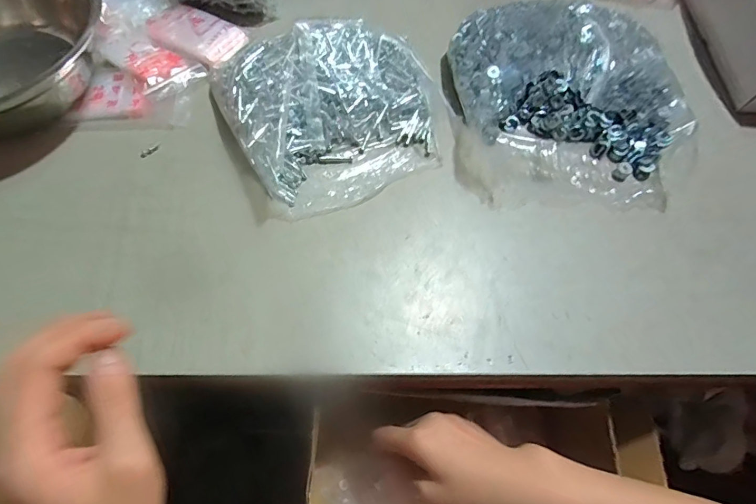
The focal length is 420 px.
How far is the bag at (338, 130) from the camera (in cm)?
42.1
